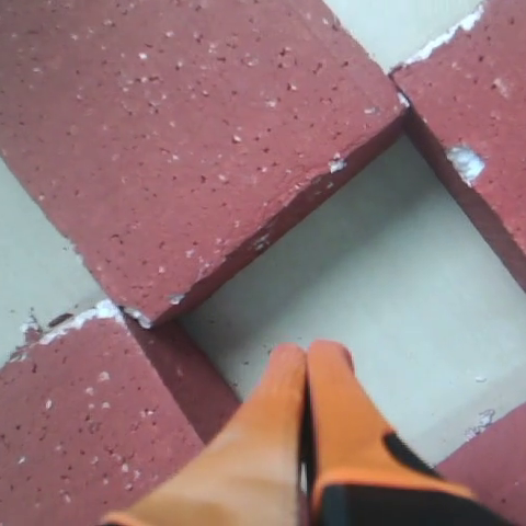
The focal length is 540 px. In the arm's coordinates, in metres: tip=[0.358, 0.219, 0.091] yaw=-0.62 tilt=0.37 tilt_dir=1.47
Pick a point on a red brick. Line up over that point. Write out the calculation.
Red brick: pixel (76, 427)
Where the gripper would land: (353, 309)
Offset right in the picture: about -0.089 m
Offset up in the picture: about -0.037 m
Picture right, in the arm's axes = (cos(yaw), sin(yaw)) = (cos(-0.62), sin(-0.62)) = (0.814, -0.581)
Picture up, in the arm's axes = (-sin(yaw), cos(yaw)) = (0.581, 0.814)
Move = offset right * picture right + offset up * picture up = -0.089 * (0.814, -0.581) + (-0.037) * (0.581, 0.814) = (-0.094, 0.022) m
New position = tip + move = (0.358, 0.219) + (-0.094, 0.022) = (0.264, 0.241) m
Distance to move = sqrt((-0.094)^2 + 0.022^2) = 0.097 m
Lined up already (within 0.02 m)? 0.097 >= 0.02, so no
